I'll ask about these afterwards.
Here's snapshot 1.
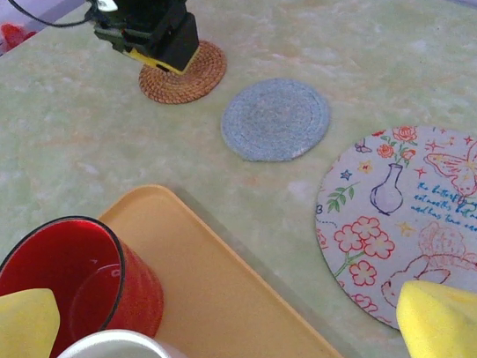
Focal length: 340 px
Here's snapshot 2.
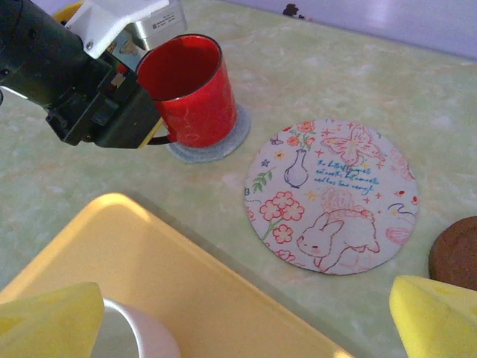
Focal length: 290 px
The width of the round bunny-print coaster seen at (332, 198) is 17 cm.
